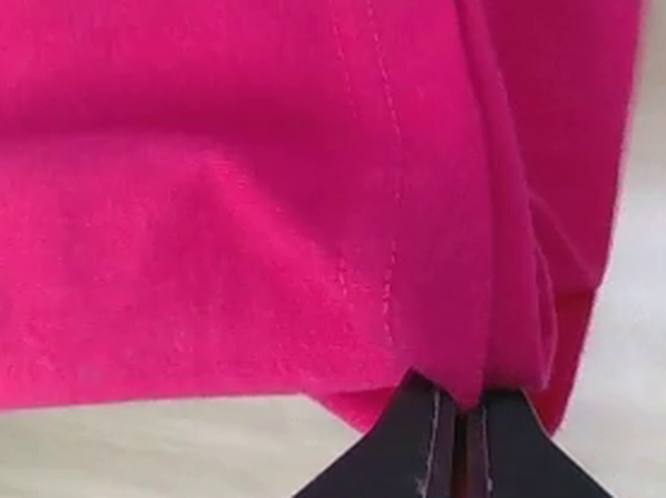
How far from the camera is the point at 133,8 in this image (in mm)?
246

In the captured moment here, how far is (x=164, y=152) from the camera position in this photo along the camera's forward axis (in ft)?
0.800

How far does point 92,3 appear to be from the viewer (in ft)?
0.819

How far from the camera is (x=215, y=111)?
0.242 m

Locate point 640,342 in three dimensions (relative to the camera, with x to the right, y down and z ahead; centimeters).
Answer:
(9.1, 2.8, 26.9)

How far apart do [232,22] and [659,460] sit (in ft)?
0.582

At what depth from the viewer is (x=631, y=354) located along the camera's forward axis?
0.889 feet

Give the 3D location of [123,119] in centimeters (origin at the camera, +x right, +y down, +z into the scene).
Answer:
(-5.2, -3.3, 25.2)

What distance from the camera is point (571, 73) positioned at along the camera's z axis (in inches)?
8.93

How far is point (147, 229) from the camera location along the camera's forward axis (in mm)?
248

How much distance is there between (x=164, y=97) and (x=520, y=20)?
0.091 metres

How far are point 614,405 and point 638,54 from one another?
4.15 inches

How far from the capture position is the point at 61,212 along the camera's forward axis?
0.848ft
